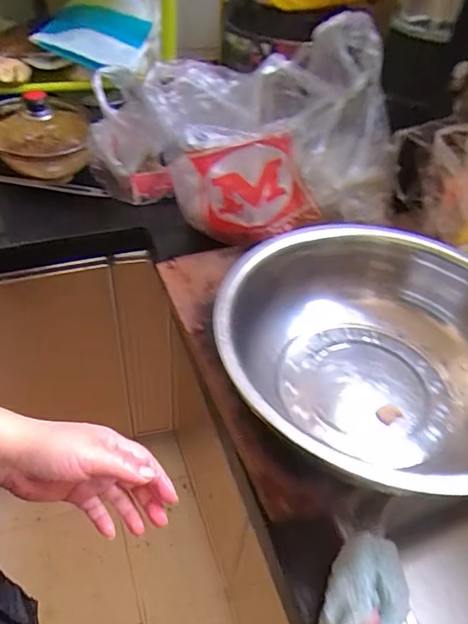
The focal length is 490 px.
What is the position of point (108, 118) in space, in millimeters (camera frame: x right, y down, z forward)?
(-195, -301, 755)

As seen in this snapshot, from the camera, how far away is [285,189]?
68.2cm

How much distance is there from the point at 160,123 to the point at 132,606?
106.5 centimetres

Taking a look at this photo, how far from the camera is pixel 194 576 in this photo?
3.817 ft

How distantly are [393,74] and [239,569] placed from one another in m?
1.077

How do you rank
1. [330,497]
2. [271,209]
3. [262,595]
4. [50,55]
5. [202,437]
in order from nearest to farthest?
[330,497]
[271,209]
[50,55]
[262,595]
[202,437]

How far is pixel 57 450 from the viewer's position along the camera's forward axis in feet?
1.190

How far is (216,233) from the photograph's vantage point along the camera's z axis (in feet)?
2.438

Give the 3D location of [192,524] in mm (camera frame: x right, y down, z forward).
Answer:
(-107, 545, 1250)

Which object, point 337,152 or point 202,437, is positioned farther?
point 202,437

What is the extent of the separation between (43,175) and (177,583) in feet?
3.142

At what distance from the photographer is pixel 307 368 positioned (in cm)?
57.3

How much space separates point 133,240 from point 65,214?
17.2cm

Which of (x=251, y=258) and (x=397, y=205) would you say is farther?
(x=397, y=205)

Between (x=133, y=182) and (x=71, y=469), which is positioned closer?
(x=71, y=469)

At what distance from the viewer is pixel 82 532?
121.2cm

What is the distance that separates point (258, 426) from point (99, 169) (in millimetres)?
575

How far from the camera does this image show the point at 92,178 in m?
0.881

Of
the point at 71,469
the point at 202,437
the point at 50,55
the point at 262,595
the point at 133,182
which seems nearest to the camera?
the point at 71,469

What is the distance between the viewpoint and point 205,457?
4.276ft

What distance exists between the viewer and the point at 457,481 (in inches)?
14.51

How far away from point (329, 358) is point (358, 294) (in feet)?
0.280

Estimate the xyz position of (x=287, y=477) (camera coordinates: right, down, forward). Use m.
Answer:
(0.052, 0.160, 0.470)
